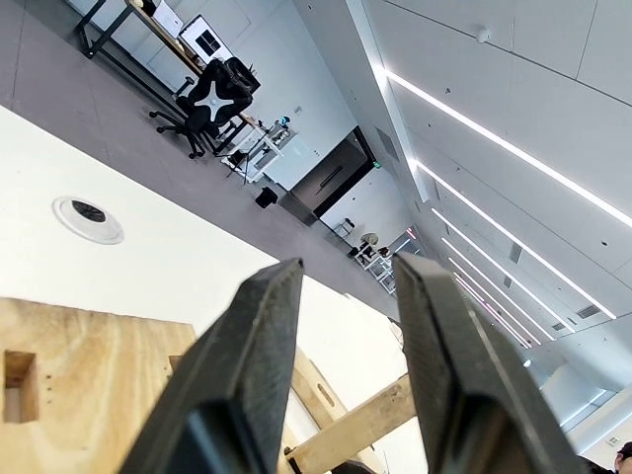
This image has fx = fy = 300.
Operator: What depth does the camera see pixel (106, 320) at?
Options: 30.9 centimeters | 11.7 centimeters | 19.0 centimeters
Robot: 19.0 centimeters
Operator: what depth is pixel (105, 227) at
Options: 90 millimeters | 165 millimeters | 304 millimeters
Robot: 304 millimeters
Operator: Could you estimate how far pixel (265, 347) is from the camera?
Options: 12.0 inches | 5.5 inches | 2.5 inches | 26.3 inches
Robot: 2.5 inches
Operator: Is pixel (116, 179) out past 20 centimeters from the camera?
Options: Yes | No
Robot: Yes
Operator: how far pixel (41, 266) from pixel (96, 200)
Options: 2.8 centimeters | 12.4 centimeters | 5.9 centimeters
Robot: 12.4 centimeters
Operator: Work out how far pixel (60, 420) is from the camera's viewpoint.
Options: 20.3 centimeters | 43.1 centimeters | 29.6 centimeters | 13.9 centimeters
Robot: 13.9 centimeters
